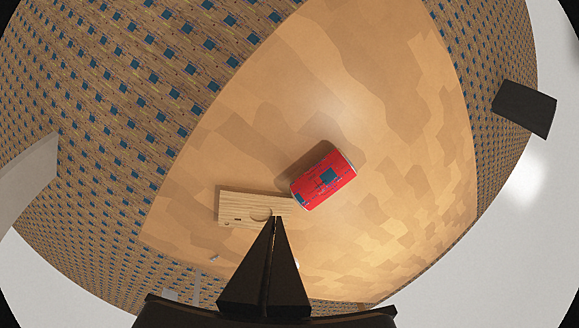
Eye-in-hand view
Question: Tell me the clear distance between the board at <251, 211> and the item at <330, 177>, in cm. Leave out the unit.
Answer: 0.9

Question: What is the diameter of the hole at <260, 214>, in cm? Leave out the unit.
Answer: 5.1

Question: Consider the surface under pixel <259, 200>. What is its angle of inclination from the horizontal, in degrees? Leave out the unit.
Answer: 0

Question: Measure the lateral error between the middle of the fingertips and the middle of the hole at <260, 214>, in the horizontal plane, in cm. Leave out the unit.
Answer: 17.3

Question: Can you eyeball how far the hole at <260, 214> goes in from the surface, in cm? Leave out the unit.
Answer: 0.7

